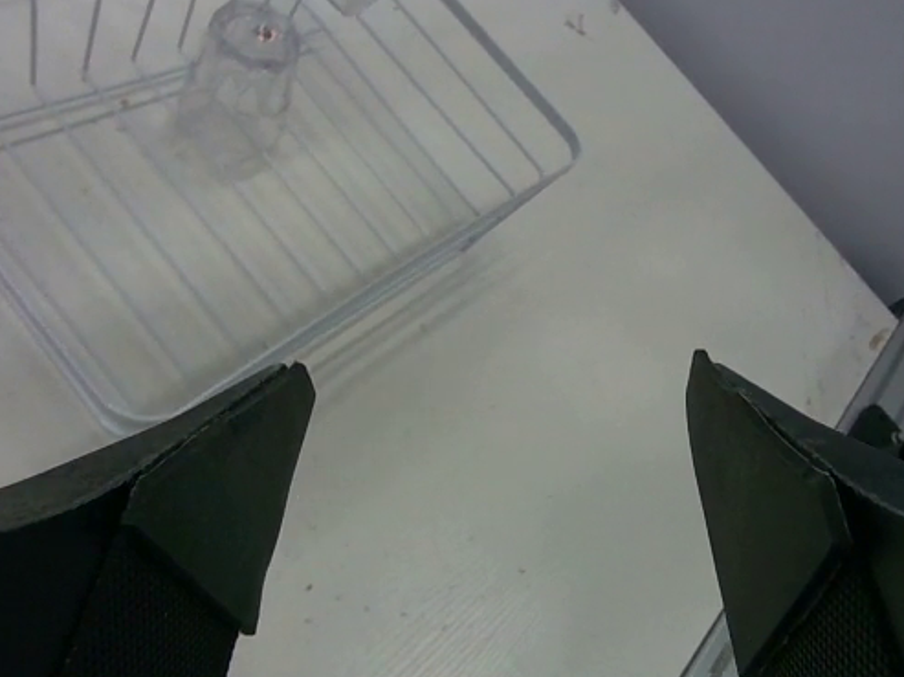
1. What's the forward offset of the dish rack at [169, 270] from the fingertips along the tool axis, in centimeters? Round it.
The dish rack at [169, 270]: 20 centimeters.
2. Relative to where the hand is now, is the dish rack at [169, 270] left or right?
Left, no doubt.
